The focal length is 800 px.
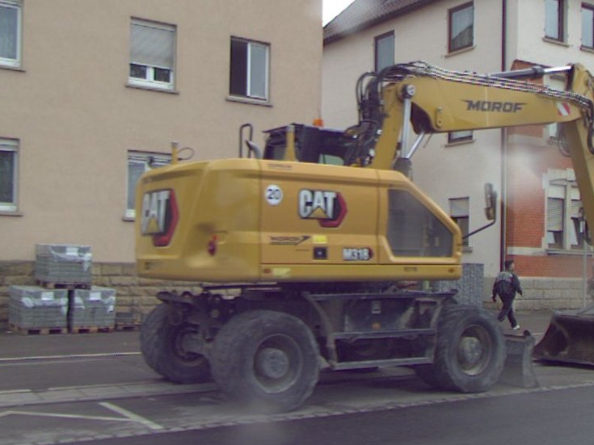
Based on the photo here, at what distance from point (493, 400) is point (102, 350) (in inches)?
235

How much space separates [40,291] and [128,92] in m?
4.86

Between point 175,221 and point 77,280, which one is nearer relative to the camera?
point 175,221

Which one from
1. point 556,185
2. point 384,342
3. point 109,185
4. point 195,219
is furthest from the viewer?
point 556,185

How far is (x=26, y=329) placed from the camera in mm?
13935

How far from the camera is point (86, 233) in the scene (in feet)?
53.9

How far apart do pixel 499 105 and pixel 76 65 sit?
357 inches

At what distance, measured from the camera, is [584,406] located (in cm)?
806

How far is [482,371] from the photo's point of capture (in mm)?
9469

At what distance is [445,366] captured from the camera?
30.4ft

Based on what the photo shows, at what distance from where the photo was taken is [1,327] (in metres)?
14.4

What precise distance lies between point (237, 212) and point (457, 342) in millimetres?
3300

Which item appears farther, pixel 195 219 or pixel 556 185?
pixel 556 185

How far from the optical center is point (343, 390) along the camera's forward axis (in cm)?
903

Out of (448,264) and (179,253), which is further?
(448,264)

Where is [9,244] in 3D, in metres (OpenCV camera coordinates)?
(-5.69, 0.42, 15.54)

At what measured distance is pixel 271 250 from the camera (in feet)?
26.5

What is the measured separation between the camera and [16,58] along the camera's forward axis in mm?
15709

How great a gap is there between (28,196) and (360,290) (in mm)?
9425

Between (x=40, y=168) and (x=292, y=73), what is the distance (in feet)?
21.7

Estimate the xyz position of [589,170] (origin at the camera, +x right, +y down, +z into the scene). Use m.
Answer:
(4.55, -0.77, 12.59)

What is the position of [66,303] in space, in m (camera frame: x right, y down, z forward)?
(-4.31, 1.46, 14.70)

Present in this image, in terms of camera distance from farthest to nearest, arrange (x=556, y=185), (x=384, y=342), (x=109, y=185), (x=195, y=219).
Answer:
(x=556, y=185) → (x=109, y=185) → (x=384, y=342) → (x=195, y=219)
